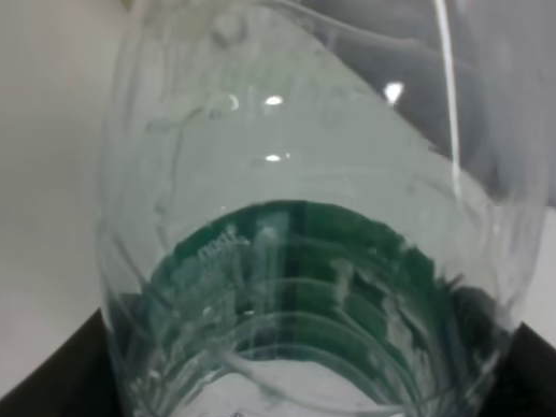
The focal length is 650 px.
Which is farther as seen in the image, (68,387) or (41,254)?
(41,254)

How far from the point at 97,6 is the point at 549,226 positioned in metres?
0.286

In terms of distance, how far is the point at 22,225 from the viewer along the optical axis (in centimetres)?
27.3

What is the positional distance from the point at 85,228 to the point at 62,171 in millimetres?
29

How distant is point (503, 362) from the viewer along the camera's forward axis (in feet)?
0.406

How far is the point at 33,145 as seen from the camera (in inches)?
11.36

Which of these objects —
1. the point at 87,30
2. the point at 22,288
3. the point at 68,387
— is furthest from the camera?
the point at 87,30

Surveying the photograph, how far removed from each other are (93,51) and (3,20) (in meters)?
0.042

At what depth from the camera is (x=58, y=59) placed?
31.1cm

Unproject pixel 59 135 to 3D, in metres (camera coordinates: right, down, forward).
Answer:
(-0.100, -0.033, 0.296)

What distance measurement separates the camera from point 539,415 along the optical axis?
0.111 meters

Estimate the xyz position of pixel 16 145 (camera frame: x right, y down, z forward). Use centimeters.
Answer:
(-11.5, -2.8, 28.6)

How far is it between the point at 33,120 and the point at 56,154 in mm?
19

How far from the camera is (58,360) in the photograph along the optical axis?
0.110 metres

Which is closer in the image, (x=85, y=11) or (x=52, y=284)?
(x=52, y=284)

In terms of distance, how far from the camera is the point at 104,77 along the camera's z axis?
318 millimetres

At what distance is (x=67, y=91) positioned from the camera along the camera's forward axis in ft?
1.005
